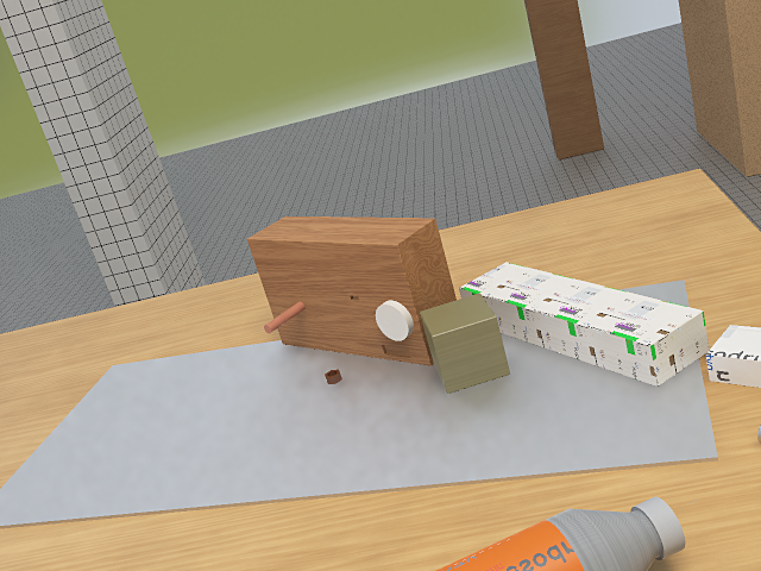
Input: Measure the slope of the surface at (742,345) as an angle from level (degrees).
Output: 0 deg.
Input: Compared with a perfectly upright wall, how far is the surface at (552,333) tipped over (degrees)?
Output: 0 deg.
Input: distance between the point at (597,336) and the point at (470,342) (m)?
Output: 0.10 m.
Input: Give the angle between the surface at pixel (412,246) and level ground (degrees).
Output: 90 deg.
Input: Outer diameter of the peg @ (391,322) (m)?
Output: 0.03 m.
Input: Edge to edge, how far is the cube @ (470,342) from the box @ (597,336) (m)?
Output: 0.02 m.
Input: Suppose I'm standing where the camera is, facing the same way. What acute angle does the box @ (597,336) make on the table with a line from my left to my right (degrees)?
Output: 56 deg.
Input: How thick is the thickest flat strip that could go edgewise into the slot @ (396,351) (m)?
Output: 0.01 m.
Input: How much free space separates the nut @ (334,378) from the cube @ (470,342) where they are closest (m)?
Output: 0.08 m.
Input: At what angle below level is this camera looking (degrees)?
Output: 22 deg.
